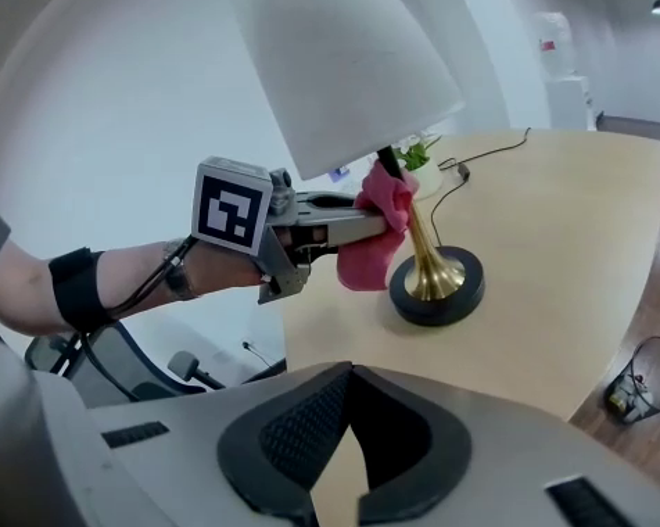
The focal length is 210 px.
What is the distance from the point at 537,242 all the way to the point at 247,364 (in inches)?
55.54

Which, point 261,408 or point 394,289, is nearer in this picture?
point 261,408

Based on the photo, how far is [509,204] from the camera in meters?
0.300

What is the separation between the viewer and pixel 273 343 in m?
1.165

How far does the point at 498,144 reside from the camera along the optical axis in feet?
1.674

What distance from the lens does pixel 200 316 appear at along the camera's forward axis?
1.022 m

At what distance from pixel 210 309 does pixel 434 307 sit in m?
1.114

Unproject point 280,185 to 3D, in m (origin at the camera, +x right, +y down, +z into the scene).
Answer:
(-0.051, -0.079, 0.205)

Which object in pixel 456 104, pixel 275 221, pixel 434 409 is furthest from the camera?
pixel 275 221

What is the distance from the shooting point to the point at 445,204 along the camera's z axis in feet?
1.373

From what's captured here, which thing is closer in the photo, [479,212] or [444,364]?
[444,364]

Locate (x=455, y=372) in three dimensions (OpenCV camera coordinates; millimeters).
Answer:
(127, 114, 177)

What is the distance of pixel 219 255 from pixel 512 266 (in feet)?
1.168

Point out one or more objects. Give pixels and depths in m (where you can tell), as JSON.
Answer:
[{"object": "lamp shade", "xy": [340, 40]}, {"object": "thin gold stem", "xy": [419, 222], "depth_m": 0.218}]

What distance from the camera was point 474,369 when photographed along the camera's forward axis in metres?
0.167

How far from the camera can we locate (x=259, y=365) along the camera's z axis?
1199 mm

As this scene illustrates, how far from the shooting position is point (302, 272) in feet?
0.761

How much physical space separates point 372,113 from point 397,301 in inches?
8.91
